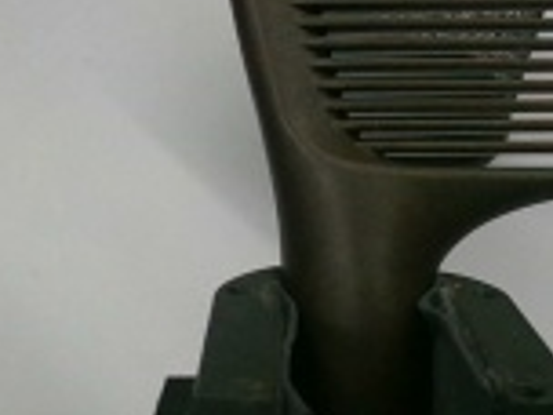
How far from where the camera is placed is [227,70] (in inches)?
12.78

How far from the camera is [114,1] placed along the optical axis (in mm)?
358

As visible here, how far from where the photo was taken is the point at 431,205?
0.305ft

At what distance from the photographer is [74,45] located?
1.097 feet

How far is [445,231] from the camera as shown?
9.4cm

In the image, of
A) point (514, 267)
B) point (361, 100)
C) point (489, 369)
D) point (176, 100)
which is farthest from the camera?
point (176, 100)

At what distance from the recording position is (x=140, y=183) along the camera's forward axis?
0.909 feet

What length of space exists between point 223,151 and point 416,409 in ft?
0.680

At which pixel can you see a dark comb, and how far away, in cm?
(431, 89), 9.7 cm

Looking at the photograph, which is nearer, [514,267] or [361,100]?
[361,100]

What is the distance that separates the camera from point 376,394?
90 mm

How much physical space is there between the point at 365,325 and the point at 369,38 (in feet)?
0.112

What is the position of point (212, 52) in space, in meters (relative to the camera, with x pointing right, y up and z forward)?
(-0.026, 0.062, 0.333)

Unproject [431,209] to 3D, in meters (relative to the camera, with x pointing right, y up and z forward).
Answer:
(0.018, 0.000, 0.093)

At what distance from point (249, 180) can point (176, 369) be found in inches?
3.20

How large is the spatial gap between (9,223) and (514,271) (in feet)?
0.541

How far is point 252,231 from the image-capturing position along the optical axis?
262mm

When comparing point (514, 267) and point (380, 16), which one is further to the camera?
point (514, 267)
